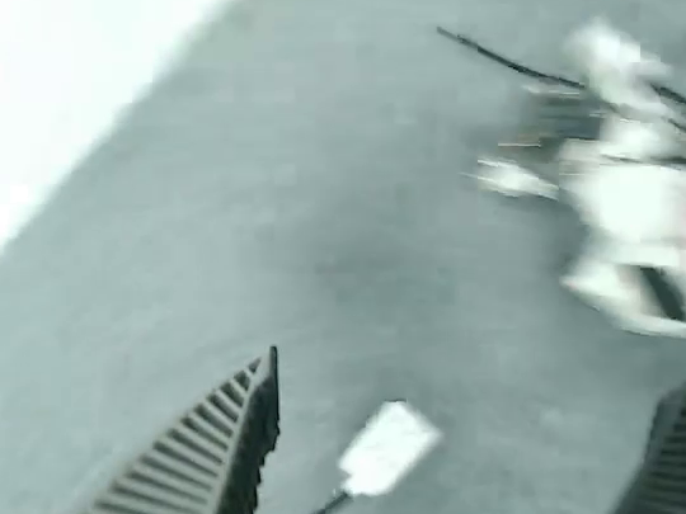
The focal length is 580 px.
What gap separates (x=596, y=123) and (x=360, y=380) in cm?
21.8

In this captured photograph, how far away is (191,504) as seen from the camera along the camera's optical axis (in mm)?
81

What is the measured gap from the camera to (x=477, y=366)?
1.091 ft

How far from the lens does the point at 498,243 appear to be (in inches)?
13.76

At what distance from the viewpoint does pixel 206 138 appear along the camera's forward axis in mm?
371

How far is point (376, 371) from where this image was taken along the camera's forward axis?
334mm

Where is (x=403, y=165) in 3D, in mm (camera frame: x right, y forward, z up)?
(38, 363, 58)

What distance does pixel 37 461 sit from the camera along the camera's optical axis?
1.072ft

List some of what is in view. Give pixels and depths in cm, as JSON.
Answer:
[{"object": "white plug", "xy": [389, 446], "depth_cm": 32.5}]

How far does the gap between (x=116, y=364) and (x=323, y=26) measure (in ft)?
0.837

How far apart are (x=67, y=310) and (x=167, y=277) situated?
2.46 inches

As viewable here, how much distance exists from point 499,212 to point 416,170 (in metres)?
0.057

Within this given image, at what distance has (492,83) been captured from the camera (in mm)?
375

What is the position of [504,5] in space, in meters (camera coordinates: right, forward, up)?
(0.107, 0.388, 0.167)

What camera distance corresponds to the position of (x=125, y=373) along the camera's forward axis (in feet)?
1.107
